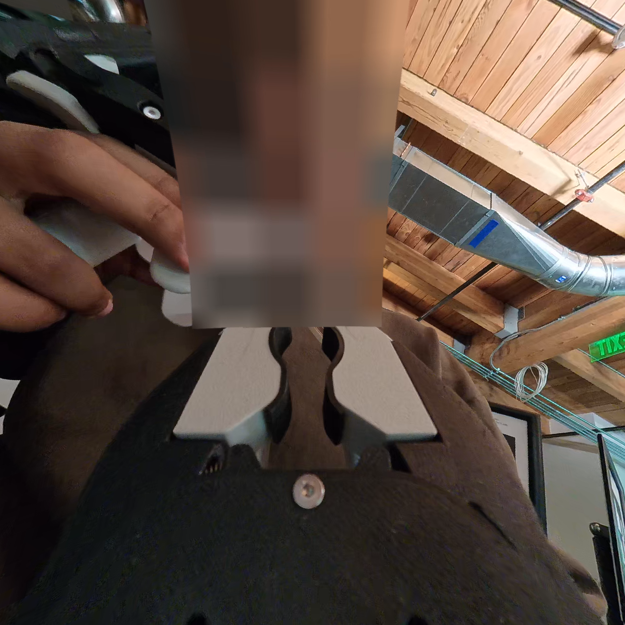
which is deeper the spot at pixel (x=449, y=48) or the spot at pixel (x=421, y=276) spot at pixel (x=421, y=276)
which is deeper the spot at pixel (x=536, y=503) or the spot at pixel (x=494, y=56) spot at pixel (x=494, y=56)
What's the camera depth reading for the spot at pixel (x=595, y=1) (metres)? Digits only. 1.44
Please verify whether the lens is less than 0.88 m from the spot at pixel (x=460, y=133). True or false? false
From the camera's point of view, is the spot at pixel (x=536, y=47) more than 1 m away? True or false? true
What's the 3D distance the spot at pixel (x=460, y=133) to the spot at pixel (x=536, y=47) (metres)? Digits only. 0.60
